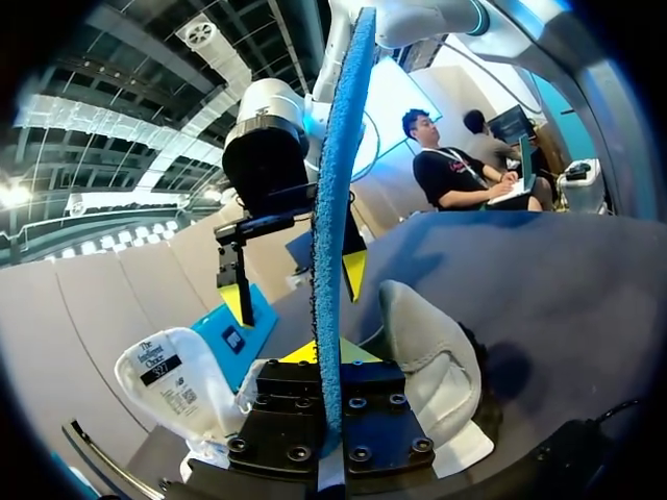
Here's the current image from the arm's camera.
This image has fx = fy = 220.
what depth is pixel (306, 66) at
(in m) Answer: Approximately 4.740 m
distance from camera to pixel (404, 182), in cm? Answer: Approximately 179.0 cm
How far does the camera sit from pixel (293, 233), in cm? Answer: Approximately 241.9 cm
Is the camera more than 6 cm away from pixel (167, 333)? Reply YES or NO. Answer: YES
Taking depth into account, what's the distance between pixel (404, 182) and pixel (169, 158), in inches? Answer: Approximately 244.0 in
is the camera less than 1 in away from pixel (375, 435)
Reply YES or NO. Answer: NO
